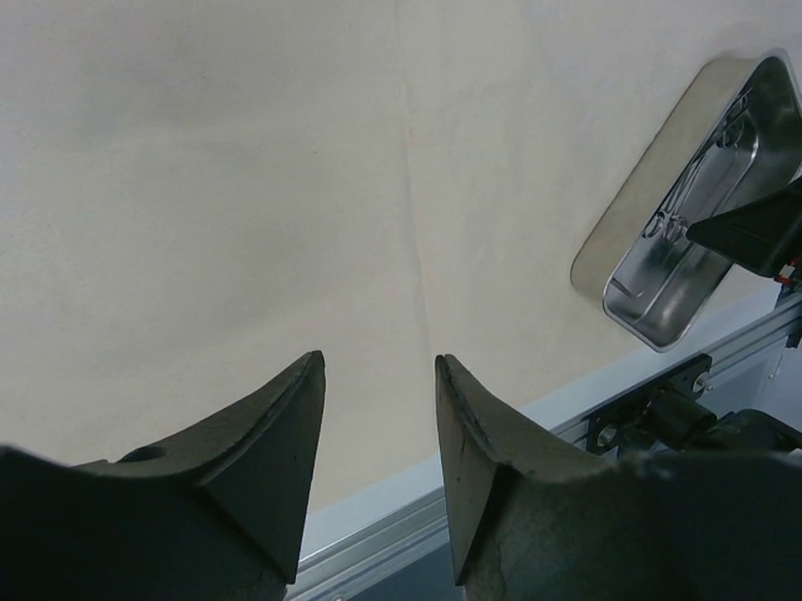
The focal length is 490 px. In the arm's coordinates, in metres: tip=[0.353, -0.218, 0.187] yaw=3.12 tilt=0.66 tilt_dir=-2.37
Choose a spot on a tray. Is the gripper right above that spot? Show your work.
Tray: pixel (627, 307)
Spot straight below the gripper: (255, 226)
Gap right in the image ≈ 0.350 m
Gap up in the image ≈ -0.127 m
Image right, in the arm's axes = (cos(yaw), sin(yaw)) = (cos(3.12), sin(3.12)) = (-1.000, 0.022)
Image up, in the arm's axes = (-sin(yaw), cos(yaw)) = (-0.022, -1.000)
Move = gap right × image right + gap up × image up = 0.350 × (-1.000, 0.022) + (-0.127) × (-0.022, -1.000) = (-0.347, 0.135) m
New position = tip + move = (0.353, -0.218) + (-0.347, 0.135) = (0.006, -0.083) m
Length of the move = √((-0.347)² + 0.135²) = 0.372 m
Lined up (within 0.02 m)? 0.372 ≥ 0.02, so no
